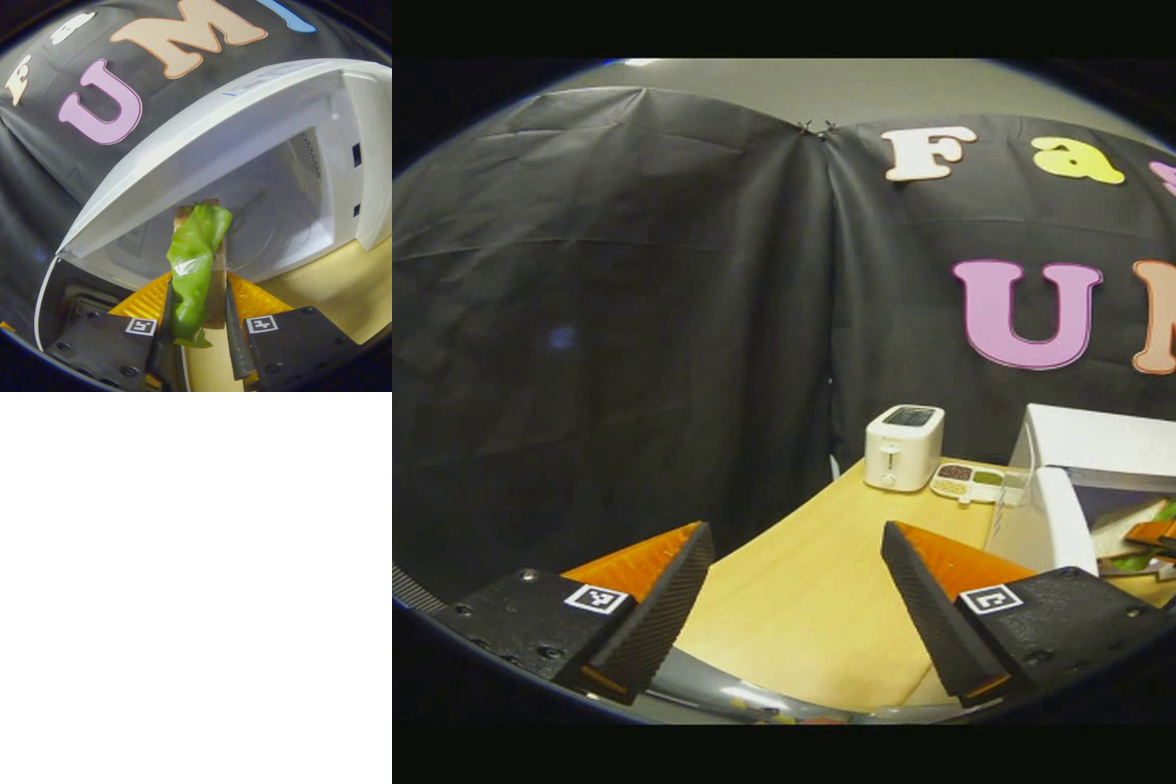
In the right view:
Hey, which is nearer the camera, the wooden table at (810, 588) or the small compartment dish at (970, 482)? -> The closer one is the wooden table.
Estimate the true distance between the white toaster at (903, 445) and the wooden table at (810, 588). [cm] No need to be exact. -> It comes to 33 cm.
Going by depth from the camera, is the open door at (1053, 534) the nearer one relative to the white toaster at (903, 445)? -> yes
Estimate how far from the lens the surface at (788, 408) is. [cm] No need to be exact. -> Close to 83 cm.
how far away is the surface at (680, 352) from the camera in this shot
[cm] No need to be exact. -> Its depth is about 59 cm.
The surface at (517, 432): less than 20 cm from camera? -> no
